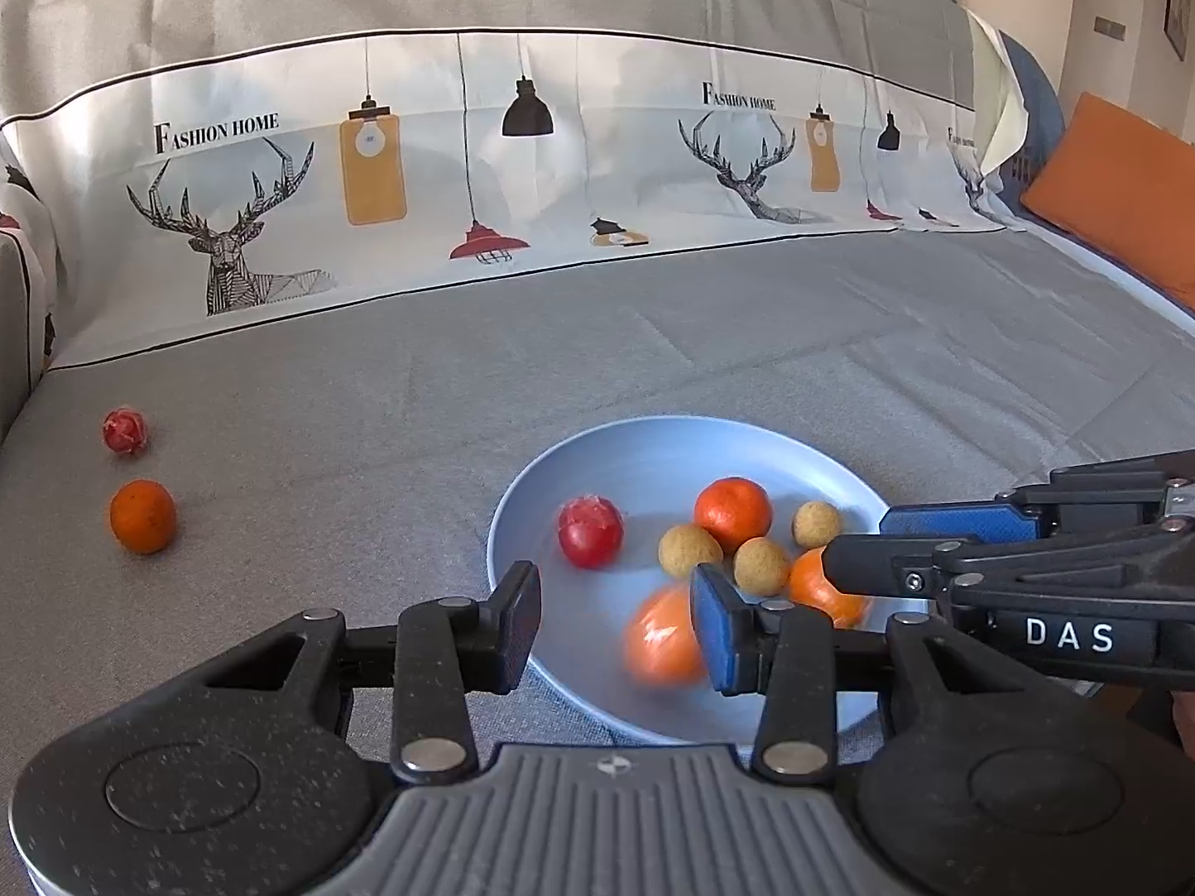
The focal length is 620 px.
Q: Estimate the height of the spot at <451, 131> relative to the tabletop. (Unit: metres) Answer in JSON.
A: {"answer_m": 0.108}
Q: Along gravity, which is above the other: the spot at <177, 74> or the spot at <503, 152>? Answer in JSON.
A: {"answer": "spot at <177, 74>"}
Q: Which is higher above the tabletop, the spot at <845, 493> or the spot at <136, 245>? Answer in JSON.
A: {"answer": "spot at <136, 245>"}
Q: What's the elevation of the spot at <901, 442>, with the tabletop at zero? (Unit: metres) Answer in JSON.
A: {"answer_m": 0.000}
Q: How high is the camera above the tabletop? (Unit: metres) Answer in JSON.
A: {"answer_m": 0.227}
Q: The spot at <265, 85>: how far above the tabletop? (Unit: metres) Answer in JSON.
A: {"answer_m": 0.181}
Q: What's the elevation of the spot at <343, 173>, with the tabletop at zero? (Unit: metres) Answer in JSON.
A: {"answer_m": 0.081}
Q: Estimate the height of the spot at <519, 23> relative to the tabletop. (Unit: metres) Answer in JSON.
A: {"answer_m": 0.222}
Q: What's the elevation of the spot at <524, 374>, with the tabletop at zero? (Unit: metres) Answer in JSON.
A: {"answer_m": 0.000}
